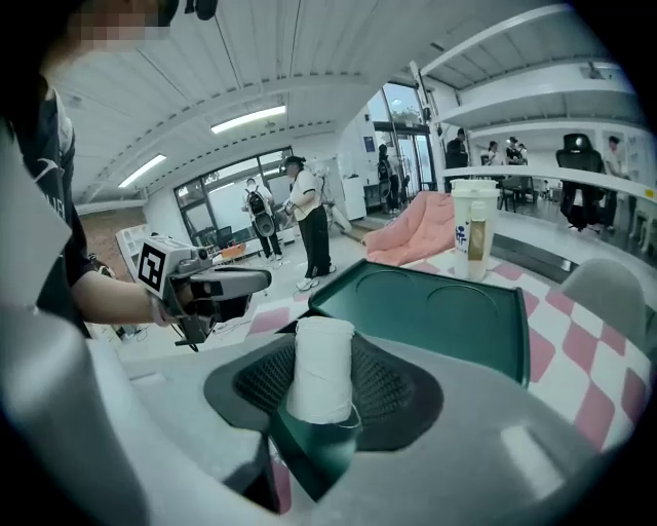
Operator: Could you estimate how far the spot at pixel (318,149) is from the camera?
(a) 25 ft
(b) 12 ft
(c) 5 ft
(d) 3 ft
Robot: b
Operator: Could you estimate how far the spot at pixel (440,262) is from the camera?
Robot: 1 ft.
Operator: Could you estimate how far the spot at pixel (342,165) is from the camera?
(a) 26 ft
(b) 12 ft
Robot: b
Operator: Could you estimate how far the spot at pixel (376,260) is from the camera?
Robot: 4 ft.
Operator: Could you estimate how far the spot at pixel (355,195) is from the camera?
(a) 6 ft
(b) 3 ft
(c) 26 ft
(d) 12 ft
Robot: d
